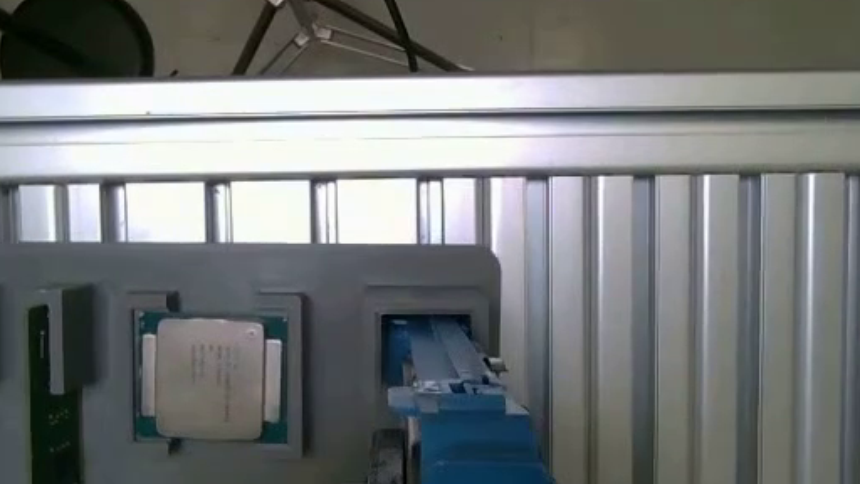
The square silver processor chip seen at (x=210, y=360) — how wide is it in reality?
Answer:
Close to 3.8 cm.
